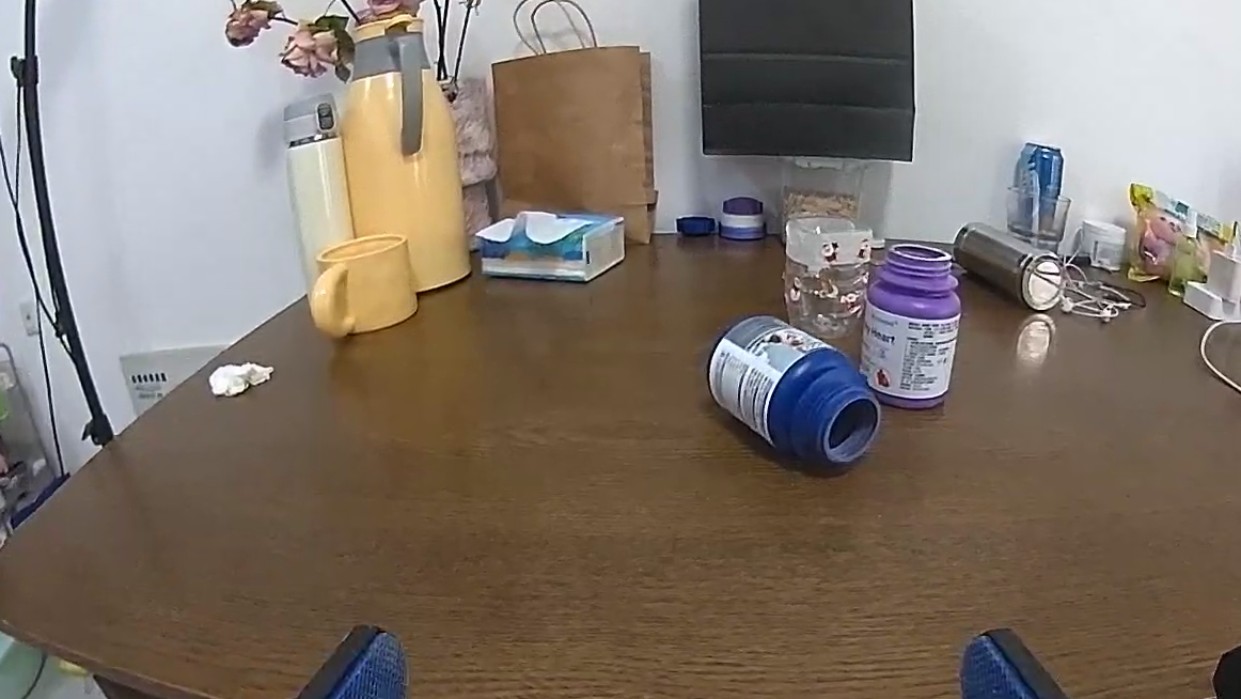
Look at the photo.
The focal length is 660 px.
Could you tell me the width of the blue cup (cm)? Number only. Answer: 6.1
Which one is deeper in the image, the counter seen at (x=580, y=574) or the upright purple bottle? Answer: upright purple bottle
How distant is the counter from the upright purple bottle seen at (x=911, y=339) (cm)? Number only. Answer: 25.0
The blue cup — how long is it (cm)? Number only. Answer: 10.4
